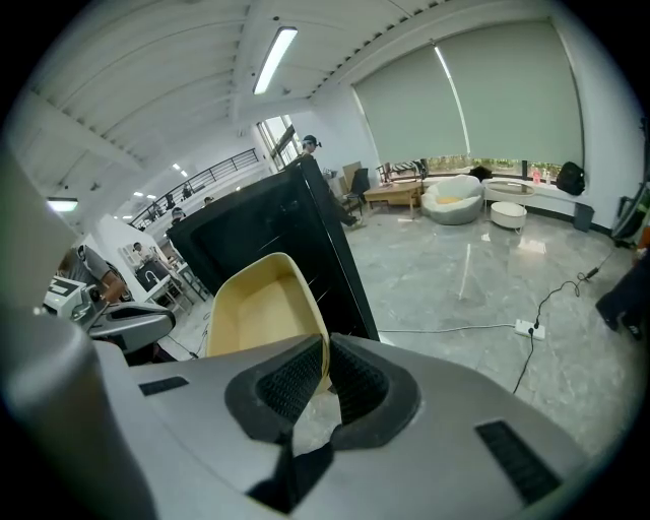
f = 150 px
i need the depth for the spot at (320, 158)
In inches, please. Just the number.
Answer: 146.1
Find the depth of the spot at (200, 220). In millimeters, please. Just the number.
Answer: 266
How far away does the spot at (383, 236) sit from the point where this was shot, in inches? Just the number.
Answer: 77.7
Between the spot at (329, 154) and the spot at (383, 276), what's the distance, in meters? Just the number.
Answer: 3.512
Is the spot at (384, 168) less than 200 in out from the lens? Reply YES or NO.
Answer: YES
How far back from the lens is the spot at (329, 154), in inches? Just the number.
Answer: 135.9
